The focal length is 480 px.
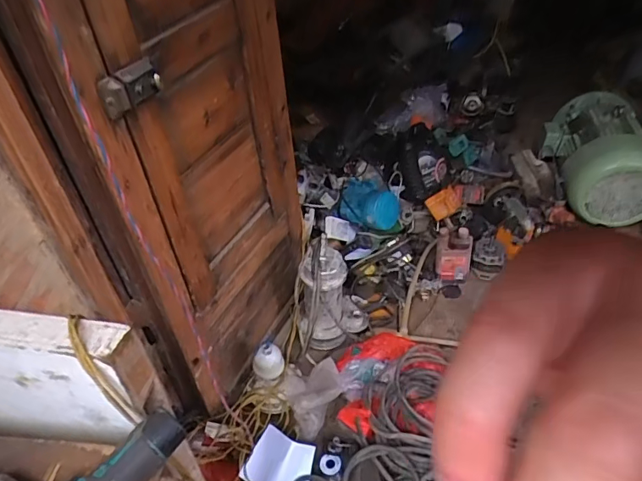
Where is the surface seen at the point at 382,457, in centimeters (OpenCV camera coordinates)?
(16.2, 57.2, 125.3)

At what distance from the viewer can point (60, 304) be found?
1009mm

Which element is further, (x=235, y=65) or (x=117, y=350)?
(x=235, y=65)

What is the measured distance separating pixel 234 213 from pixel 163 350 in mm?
409

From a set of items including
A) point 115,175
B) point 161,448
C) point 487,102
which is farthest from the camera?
point 487,102

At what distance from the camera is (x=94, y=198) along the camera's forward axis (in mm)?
958

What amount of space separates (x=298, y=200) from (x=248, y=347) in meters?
0.526

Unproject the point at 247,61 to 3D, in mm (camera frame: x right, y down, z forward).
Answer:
(-185, -453, 1202)

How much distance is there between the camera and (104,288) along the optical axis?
1.052 meters

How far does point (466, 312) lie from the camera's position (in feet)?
5.670

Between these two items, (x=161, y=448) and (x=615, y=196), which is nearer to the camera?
(x=161, y=448)

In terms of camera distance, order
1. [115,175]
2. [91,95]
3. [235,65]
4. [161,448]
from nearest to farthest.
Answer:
1. [161,448]
2. [91,95]
3. [115,175]
4. [235,65]

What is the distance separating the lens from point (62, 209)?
0.909 m

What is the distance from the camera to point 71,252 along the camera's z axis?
95.0cm

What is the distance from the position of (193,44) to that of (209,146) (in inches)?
8.81

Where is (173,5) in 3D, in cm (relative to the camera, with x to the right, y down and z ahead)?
(-29.5, -46.8, 94.8)

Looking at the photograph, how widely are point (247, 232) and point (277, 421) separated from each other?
1.899 ft

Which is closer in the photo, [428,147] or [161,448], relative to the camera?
[161,448]

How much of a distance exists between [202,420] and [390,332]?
0.658 m

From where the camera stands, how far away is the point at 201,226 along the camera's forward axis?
114.7 centimetres

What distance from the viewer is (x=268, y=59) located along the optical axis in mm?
1290

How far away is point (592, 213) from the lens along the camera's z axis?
6.099ft

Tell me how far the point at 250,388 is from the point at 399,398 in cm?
46.1
